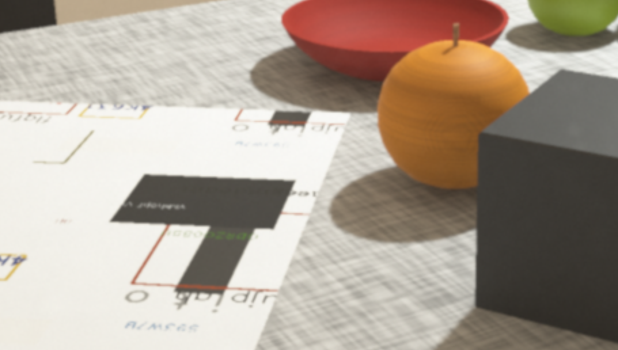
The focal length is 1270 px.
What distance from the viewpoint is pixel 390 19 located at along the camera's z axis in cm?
77.9

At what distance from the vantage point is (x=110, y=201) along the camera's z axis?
576 mm

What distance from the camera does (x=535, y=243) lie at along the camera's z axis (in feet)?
1.48

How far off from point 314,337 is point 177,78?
0.30m

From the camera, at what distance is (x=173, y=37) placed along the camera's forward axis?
80.0 centimetres

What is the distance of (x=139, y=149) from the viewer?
63.0 cm

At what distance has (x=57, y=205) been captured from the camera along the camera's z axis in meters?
0.57

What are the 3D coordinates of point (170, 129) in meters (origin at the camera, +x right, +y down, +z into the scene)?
(-0.071, -0.023, 0.654)

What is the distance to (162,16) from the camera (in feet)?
2.76

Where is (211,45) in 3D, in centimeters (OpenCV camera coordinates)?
(-6.0, -8.0, 78.3)

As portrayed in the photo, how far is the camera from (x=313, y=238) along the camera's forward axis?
0.54 meters

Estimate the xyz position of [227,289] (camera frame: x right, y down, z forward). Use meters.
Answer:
(-0.031, 0.044, 0.497)

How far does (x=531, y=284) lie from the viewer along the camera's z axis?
0.46 metres
